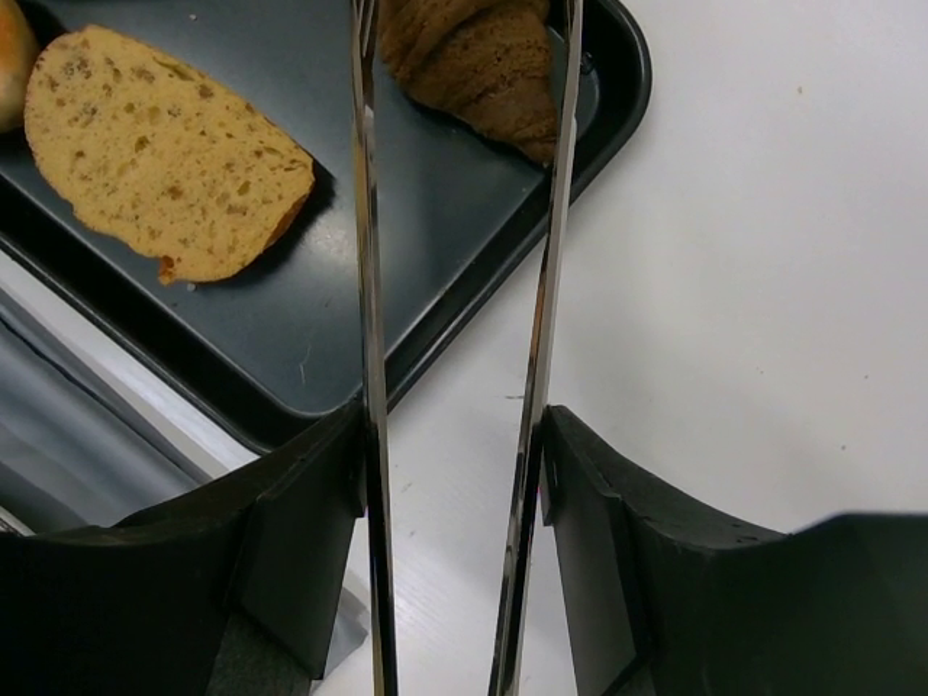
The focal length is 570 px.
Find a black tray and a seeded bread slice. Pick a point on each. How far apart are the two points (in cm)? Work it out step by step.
Black tray: pixel (258, 347), depth ≈ 25.7 cm
Seeded bread slice: pixel (168, 166), depth ≈ 22.5 cm
Difference across the image ≈ 7.6 cm
Depth difference = 25.7 - 22.5 = 3.2 cm
Distance = √(difference across the image² + depth difference²) = √(7.6² + 3.2²) = 8.2 cm
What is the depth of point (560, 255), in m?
0.260
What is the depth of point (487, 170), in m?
0.257
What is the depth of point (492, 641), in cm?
27.6
